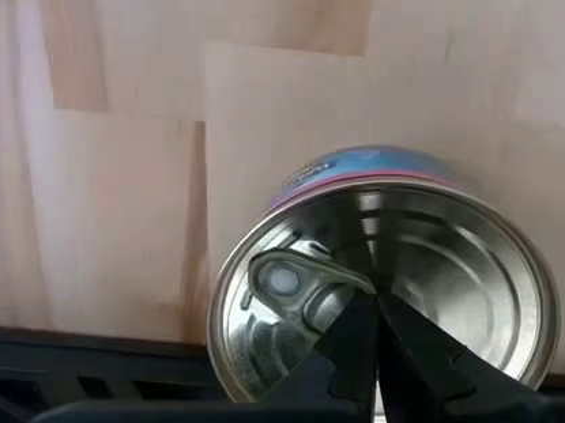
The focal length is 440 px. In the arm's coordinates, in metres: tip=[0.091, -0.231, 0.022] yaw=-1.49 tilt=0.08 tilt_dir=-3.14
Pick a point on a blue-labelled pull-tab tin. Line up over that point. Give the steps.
Blue-labelled pull-tab tin: at (473, 302)
Where the gripper would land: (373, 265)
Error right in the image ≈ 0.022 m
Error up in the image ≈ 0.006 m (measured parallel to the ground, though from here the point appears below the landing spot)
Image right, in the arm's axes = (cos(yaw), sin(yaw)) = (cos(-1.49), sin(-1.49)) = (0.081, -0.997)
Image up, in the arm's axes = (-sin(yaw), cos(yaw)) = (0.997, 0.081)
Move = error right × image right + error up × image up = 0.022 × (0.081, -0.997) + 0.006 × (0.997, 0.081) = (0.008, -0.021) m
Goal = tip + move = (0.091, -0.231) + (0.008, -0.021) = (0.099, -0.252) m
Distance to move = √(0.008² + (-0.021)²) = 0.022 m
Lined up already (within 0.02 m)? 0.022 ≥ 0.02, so no
